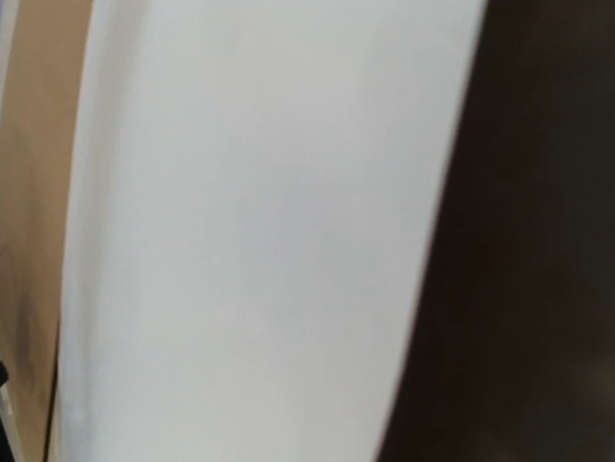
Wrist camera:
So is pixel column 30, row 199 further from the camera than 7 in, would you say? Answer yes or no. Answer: Yes
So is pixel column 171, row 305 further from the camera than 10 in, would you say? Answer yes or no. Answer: No
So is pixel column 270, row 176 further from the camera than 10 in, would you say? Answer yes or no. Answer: No
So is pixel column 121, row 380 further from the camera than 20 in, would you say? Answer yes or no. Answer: No
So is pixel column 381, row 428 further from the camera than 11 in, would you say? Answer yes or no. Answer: No
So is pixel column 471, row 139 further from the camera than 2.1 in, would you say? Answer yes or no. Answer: Yes
